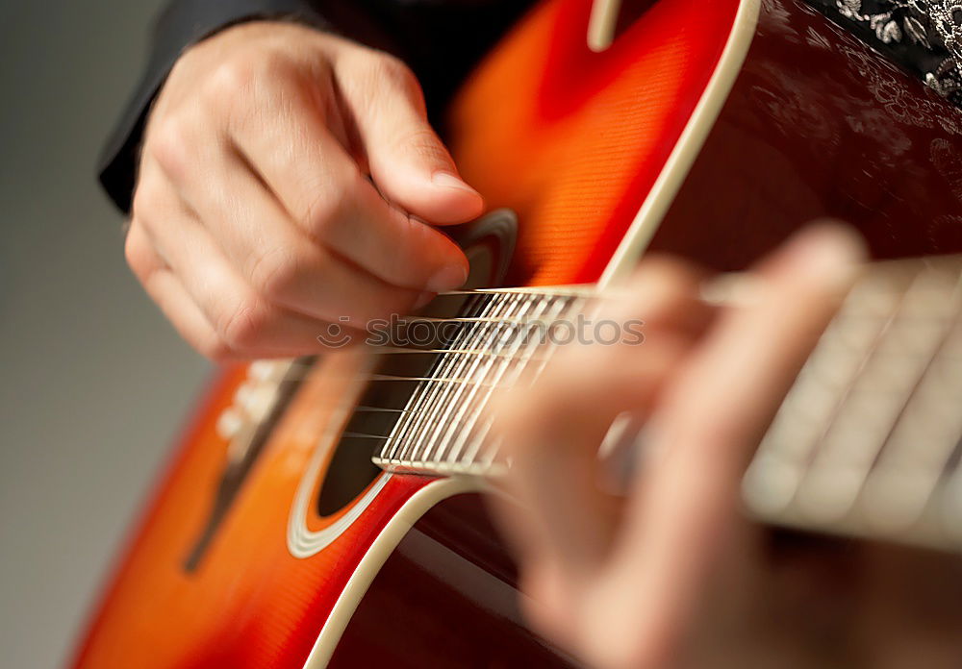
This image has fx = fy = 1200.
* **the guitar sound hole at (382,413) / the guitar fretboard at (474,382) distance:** 58 mm
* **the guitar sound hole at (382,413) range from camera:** 352 mm
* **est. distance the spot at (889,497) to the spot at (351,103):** 219 mm
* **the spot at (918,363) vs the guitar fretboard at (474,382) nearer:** The spot at (918,363)
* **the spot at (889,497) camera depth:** 211 mm
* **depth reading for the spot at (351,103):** 370 mm
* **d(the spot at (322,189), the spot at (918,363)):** 168 mm
